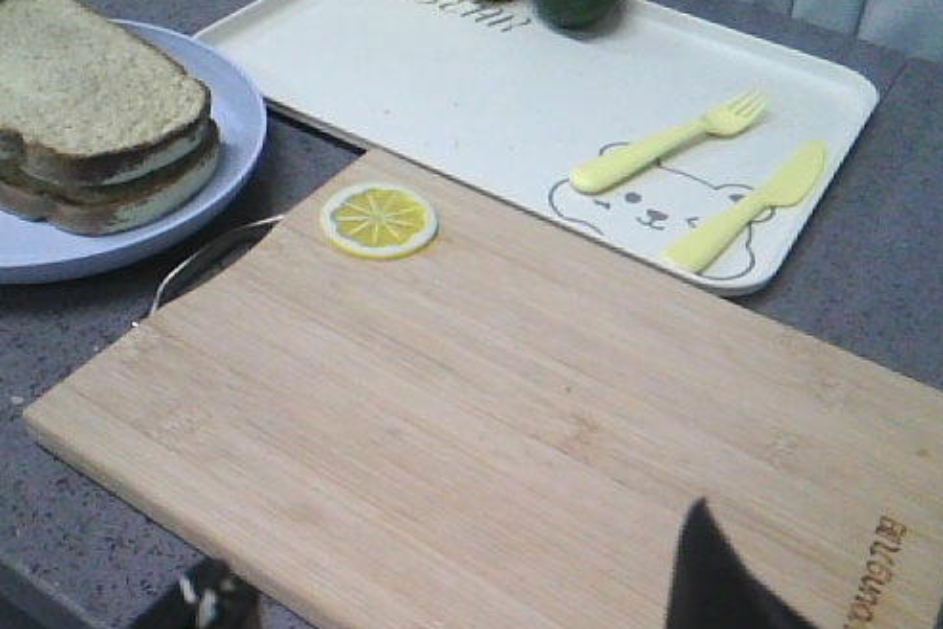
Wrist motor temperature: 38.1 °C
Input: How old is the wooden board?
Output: Can't tell from the photo.
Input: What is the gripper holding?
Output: The gripper doesn't appear to be holding anything.
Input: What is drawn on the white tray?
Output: A winking cartoon bear face is drawn on it in dark lines.
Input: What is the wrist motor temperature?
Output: 38.1 °C
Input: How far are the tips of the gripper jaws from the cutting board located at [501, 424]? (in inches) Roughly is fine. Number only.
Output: 11
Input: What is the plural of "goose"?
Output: The plural of "goose" is "geese".
